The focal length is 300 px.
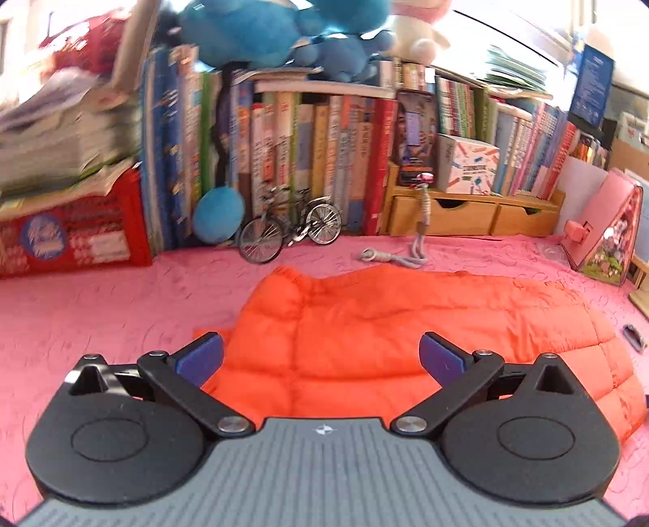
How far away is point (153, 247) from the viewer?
0.383 metres

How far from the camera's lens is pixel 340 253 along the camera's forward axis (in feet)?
1.350

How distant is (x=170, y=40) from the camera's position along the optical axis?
260 mm

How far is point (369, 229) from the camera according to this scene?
481 mm

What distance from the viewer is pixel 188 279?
330 mm

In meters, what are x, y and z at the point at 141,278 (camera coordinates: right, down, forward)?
(-0.221, 0.019, 0.321)

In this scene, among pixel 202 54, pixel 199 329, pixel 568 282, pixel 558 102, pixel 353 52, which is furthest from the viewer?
pixel 558 102

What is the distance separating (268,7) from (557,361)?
1.420 feet

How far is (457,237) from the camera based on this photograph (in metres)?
0.511

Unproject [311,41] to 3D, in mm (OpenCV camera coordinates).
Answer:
(-17, -313, 345)

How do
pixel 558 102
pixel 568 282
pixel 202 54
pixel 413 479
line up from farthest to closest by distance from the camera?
pixel 558 102 > pixel 568 282 > pixel 202 54 > pixel 413 479

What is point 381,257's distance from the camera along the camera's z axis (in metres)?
0.409

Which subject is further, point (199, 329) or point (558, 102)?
point (558, 102)

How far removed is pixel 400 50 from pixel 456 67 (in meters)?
0.127

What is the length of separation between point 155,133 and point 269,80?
165mm

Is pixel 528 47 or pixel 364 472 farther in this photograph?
pixel 528 47

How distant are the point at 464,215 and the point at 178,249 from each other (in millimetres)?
482

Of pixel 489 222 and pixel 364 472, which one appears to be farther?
pixel 489 222

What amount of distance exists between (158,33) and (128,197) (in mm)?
217

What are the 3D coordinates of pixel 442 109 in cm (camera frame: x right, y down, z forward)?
(21.3, -27.5, 46.3)

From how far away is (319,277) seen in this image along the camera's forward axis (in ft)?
1.188

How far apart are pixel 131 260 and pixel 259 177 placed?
22.1 cm

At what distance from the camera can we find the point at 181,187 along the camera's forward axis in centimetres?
36.5
